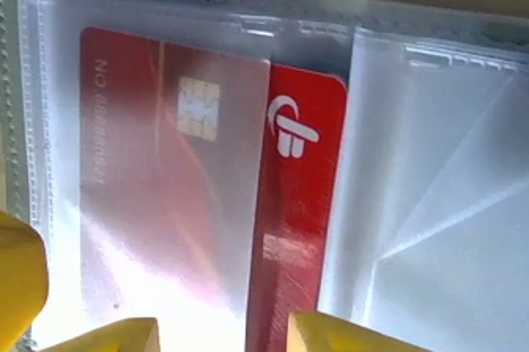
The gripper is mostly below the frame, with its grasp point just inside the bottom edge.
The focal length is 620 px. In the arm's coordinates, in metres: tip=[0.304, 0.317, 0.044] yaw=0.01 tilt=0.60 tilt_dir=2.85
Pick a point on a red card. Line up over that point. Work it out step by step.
Red card: pixel (177, 183)
Spot straight below the gripper: (288, 279)
Gap right in the image ~ -0.023 m
Gap up in the image ~ 0.015 m
Image right, in the arm's axes = (cos(yaw), sin(yaw)) = (cos(0.01), sin(0.01)) = (1.000, 0.010)
Image up, in the arm's axes = (-sin(yaw), cos(yaw)) = (-0.010, 1.000)
Move = gap right * image right + gap up * image up = -0.023 * (1.000, 0.010) + 0.015 * (-0.010, 1.000) = (-0.023, 0.015) m
Target = tip + move = (0.304, 0.317) + (-0.023, 0.015) = (0.281, 0.332) m
Length of the move = sqrt((-0.023)**2 + 0.015**2) = 0.027 m
Lined up before moving (within 0.02 m)? 0.027 >= 0.02, so no
